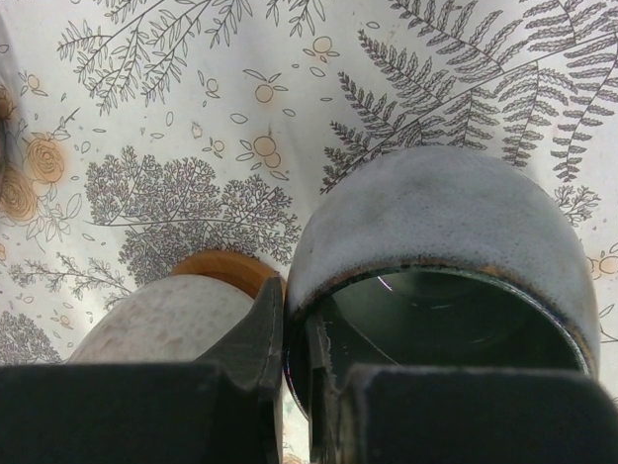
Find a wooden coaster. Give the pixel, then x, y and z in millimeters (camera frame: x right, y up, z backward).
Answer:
(220,266), at (-47, -19, -227)

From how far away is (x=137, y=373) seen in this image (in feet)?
0.110

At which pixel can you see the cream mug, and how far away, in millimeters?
(165, 318), 174 millimeters

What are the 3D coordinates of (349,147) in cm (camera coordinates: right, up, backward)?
(1.8, 3.8, -19.3)

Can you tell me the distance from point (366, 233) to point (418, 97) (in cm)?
9.1

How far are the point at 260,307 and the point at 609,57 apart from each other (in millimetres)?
151

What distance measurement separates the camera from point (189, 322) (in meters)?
0.174

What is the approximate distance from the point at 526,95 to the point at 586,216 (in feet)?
0.181

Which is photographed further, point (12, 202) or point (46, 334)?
point (46, 334)

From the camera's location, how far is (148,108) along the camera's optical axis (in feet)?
0.709

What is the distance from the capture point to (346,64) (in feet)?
0.594

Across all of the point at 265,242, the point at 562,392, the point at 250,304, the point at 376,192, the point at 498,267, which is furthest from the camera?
the point at 265,242

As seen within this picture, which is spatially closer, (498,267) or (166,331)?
(498,267)

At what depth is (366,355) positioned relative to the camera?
0.273 ft

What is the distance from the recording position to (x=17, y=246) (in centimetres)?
28.3

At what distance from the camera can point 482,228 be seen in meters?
0.106

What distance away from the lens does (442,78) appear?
172 millimetres

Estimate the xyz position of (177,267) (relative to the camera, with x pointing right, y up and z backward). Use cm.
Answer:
(-7.4, -2.0, -23.9)

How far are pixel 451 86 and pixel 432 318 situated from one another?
3.67 inches
